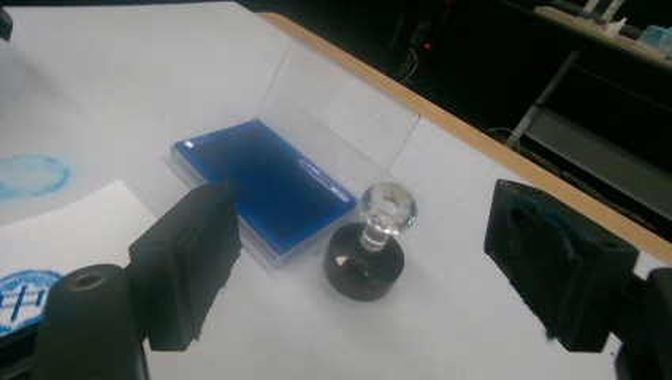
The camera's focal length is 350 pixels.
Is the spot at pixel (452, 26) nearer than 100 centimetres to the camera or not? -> No
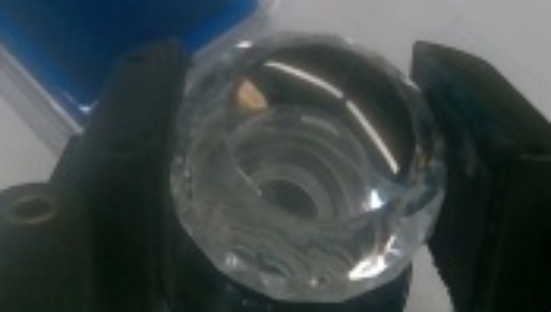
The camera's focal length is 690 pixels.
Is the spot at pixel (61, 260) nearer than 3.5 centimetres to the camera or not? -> No
